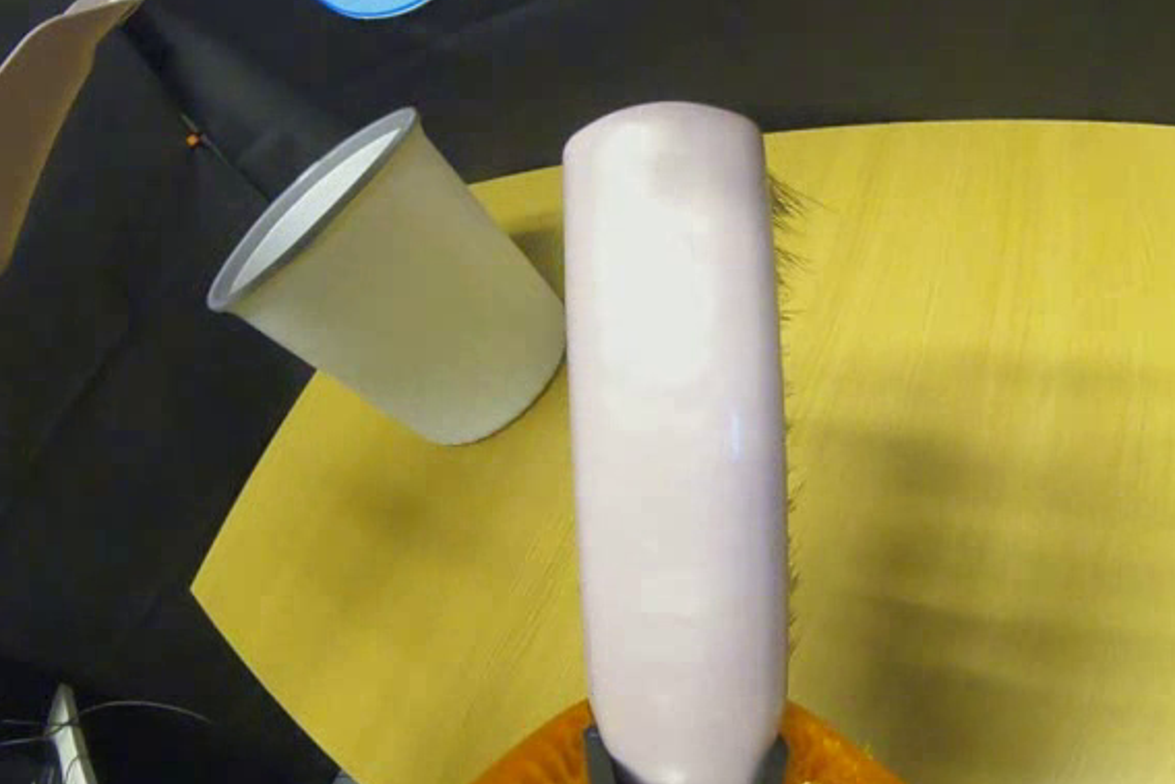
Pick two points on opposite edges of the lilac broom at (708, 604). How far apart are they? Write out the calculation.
True span ~ 3.4 cm
Edges: (582, 609), (787, 601)
Span in pixels = sqrt((787 - 582)**2 + (609 - 601)**2) = 205 px
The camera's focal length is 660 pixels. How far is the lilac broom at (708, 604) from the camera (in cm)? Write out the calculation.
Depth = focal length * true span / span in pixels = 660 * 3.4 / 205 = 10.9 cm
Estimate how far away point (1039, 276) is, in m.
0.375
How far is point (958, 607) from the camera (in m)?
0.303
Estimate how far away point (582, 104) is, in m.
0.661
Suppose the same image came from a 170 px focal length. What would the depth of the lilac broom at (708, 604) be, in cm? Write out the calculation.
Depth = focal length * true span / span in pixels = 170 * 3.4 / 205 = 2.8 cm
